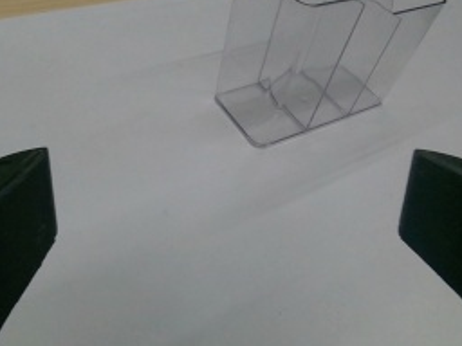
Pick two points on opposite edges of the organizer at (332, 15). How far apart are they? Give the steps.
Actual size ≈ 13.1 cm
Edges: (224, 50), (418, 40)
Size in pixels = √((418 - 224)² + (50 - 40)²) = 194 px
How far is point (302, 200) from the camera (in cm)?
23.7
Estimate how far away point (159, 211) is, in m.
0.22
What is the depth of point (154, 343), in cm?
17.5
